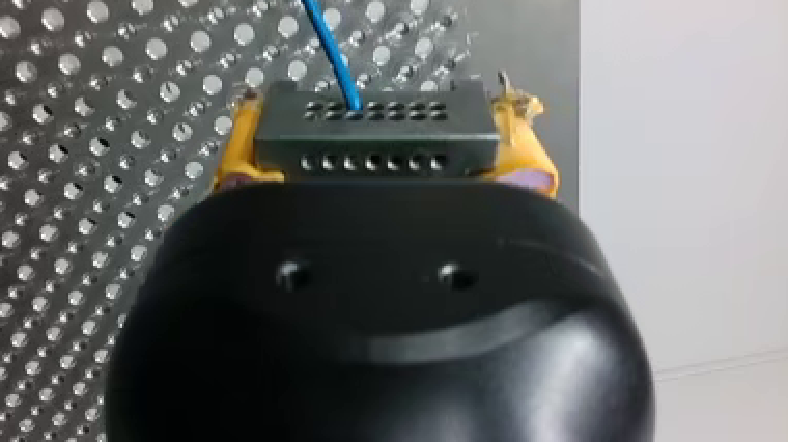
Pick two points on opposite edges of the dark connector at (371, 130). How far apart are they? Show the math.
True span ~ 4.7 cm
Endpoints: (256, 130), (496, 130)
Apparent span = 496 - 256 = 240 px
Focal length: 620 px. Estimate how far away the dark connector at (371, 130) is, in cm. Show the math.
Depth = focal length * true span / apparent span = 620 * 4.7 / 240 = 12.1 cm
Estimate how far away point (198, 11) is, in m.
0.277
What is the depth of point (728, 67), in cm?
47.5
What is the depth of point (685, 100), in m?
0.485
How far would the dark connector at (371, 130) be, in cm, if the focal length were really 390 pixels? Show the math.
Depth = focal length * true span / apparent span = 390 * 4.7 / 240 = 7.6 cm
